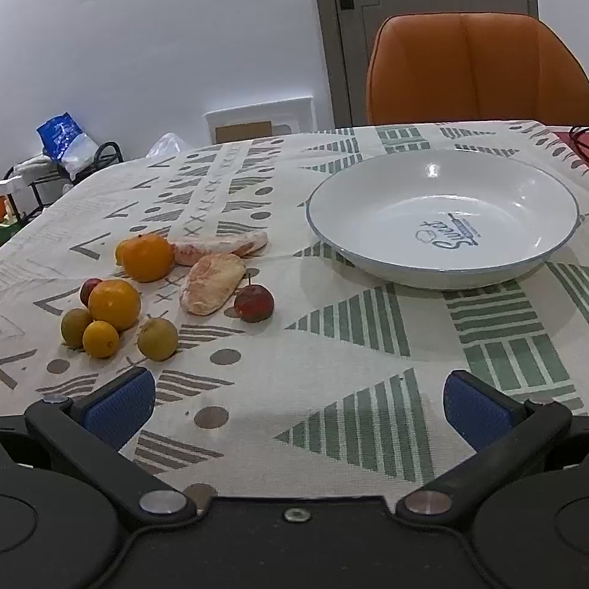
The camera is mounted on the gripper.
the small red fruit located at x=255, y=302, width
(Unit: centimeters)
2.6 cm
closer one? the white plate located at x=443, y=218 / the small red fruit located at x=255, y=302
The small red fruit
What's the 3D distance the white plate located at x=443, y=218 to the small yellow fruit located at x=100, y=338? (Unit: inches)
11.0 in
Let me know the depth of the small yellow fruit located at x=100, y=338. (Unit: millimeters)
277 mm
